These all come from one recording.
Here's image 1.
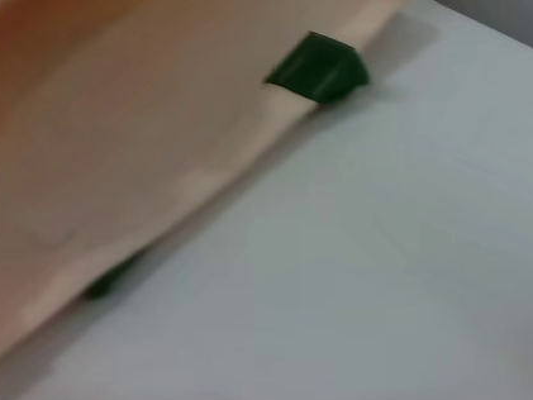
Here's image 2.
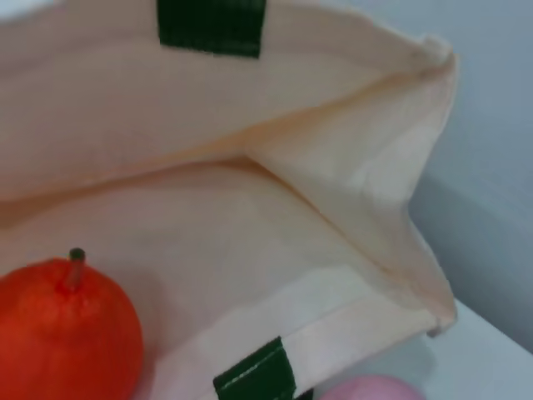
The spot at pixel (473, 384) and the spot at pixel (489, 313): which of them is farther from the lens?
spot at pixel (489, 313)

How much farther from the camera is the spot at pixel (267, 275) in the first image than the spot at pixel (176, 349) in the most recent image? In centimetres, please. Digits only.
4.7

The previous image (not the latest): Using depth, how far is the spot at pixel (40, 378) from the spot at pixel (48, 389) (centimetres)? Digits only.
0.6

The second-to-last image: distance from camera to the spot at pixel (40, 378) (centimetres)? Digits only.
30.5

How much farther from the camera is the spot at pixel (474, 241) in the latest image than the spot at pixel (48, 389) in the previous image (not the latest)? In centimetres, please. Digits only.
5.2

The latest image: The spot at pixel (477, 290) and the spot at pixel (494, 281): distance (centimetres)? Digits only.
1.7

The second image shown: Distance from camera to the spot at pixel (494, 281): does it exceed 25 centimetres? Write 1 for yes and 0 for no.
1

